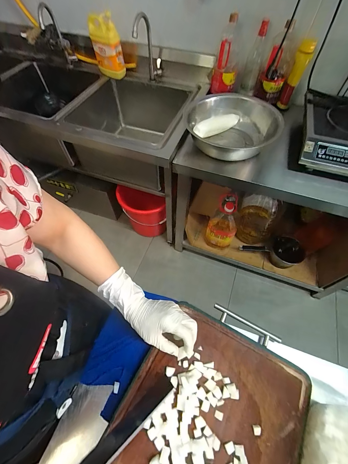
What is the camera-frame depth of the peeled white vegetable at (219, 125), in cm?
87.0
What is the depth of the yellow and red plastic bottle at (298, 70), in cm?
90.2
